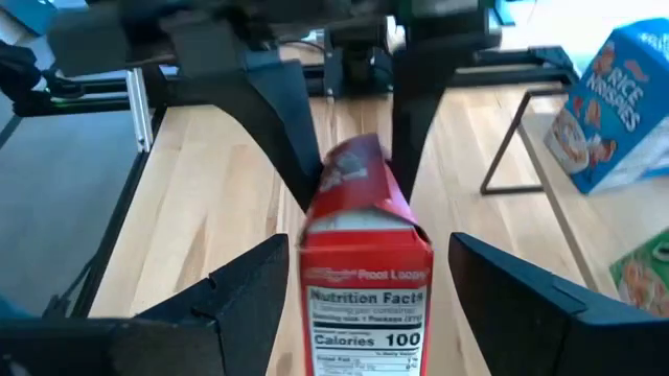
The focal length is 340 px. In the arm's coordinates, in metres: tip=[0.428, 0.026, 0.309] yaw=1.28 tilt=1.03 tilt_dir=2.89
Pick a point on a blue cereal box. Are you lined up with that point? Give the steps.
Blue cereal box: pixel (607, 137)
Where the gripper would land if lowered straight down: (373, 245)
Gap right in the picture: about 0.195 m
Gap up in the picture: about 0.143 m
Picture right, in the arm's axes = (cos(yaw), sin(yaw)) = (cos(1.28), sin(1.28)) = (0.287, 0.958)
Picture up, in the arm's axes = (-sin(yaw), cos(yaw)) = (-0.958, 0.287)
Move = gap right * picture right + gap up * picture up = 0.195 * (0.287, 0.958) + 0.143 * (-0.958, 0.287) = (-0.081, 0.228) m
Target = tip + move = (0.428, 0.026) + (-0.081, 0.228) = (0.347, 0.254) m
Length of the move = sqrt((-0.081)^2 + 0.228^2) = 0.242 m
Lined up (within 0.02 m)? 0.242 >= 0.02, so no
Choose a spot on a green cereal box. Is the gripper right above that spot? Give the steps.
Green cereal box: pixel (640, 272)
Where the gripper would land if lowered straight down: (373, 245)
Gap right in the picture: about 0.191 m
Gap up in the picture: about 0.046 m (measured in the arm's xy plane; from this camera angle, the point appears below the landing spot)
Picture right, in the arm's axes = (cos(yaw), sin(yaw)) = (cos(1.28), sin(1.28)) = (0.287, 0.958)
Picture up, in the arm's axes = (-sin(yaw), cos(yaw)) = (-0.958, 0.287)
Move = gap right * picture right + gap up * picture up = 0.191 * (0.287, 0.958) + 0.046 * (-0.958, 0.287) = (0.011, 0.196) m
Target = tip + move = (0.428, 0.026) + (0.011, 0.196) = (0.439, 0.222) m
Length of the move = sqrt(0.011^2 + 0.196^2) = 0.196 m
Lined up (within 0.02 m)? 0.196 >= 0.02, so no
